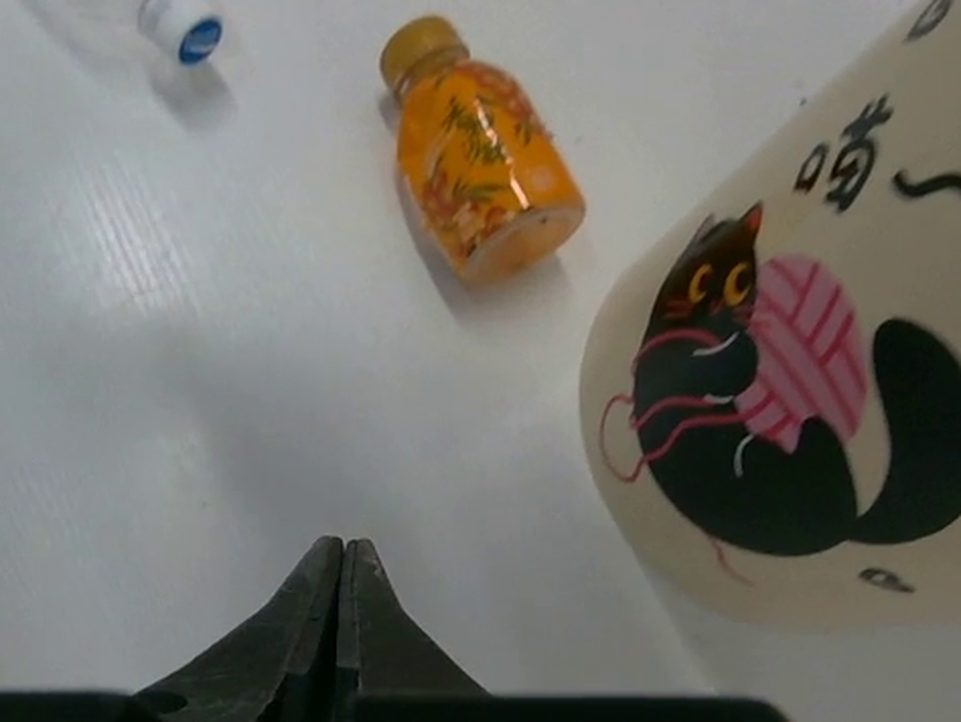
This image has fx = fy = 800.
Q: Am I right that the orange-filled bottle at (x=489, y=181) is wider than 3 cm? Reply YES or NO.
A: YES
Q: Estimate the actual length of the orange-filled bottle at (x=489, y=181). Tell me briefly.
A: Maybe 12.2 cm.
